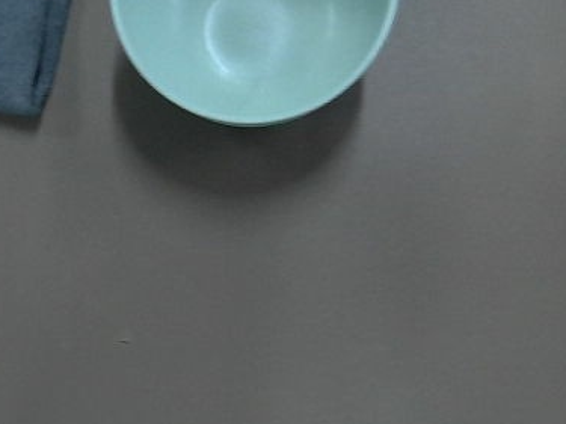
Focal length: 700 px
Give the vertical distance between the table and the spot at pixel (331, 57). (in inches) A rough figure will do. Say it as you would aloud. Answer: one inch
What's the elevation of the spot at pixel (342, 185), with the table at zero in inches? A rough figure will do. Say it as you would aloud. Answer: zero inches
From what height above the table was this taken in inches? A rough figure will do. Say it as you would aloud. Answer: fifteen inches
